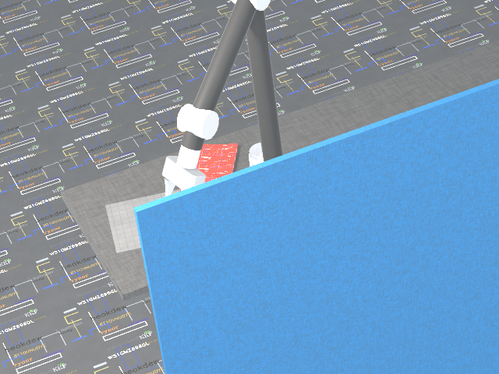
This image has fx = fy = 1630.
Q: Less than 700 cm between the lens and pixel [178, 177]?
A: yes
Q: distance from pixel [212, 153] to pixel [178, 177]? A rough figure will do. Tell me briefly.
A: approx 82 cm
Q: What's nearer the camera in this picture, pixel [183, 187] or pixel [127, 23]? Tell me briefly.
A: Closer: pixel [183, 187]
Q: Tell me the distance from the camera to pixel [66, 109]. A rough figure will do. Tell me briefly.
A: Estimated at 659 cm.
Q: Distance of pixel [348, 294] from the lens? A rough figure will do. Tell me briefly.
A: Approximately 449 cm.
